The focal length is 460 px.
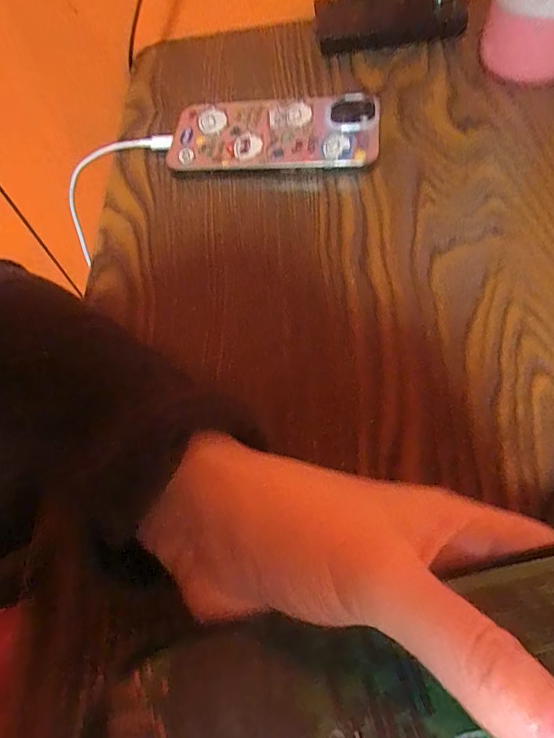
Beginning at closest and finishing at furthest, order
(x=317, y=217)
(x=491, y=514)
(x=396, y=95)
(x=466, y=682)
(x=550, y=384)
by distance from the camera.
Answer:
(x=466, y=682)
(x=491, y=514)
(x=550, y=384)
(x=317, y=217)
(x=396, y=95)

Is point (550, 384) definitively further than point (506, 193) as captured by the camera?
No

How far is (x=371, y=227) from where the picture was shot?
0.890 ft

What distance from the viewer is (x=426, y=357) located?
9.08 inches

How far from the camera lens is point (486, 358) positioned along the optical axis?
227mm

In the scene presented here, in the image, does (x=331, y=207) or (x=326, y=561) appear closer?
(x=326, y=561)

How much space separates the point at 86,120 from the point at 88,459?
289 millimetres

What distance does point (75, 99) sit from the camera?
14.07 inches

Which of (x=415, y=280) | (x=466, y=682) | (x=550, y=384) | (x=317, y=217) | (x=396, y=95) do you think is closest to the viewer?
(x=466, y=682)

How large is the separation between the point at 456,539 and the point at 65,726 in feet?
0.53

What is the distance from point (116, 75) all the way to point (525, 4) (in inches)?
10.56

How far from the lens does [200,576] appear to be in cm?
13.2

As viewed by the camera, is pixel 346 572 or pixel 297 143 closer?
pixel 346 572

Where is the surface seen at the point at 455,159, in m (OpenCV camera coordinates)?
(0.113, -0.133, 0.291)

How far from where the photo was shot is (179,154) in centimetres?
30.7

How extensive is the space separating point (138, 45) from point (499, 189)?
296 mm

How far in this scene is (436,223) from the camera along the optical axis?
266 millimetres

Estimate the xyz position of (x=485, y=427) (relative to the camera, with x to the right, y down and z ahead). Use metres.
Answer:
(0.096, 0.027, 0.212)

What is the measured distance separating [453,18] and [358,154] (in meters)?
0.17

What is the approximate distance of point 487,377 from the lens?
0.22 meters

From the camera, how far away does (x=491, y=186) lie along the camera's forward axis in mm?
278

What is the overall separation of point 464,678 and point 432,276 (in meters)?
0.20

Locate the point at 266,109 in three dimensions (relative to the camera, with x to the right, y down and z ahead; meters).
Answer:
(-0.007, -0.178, 0.315)
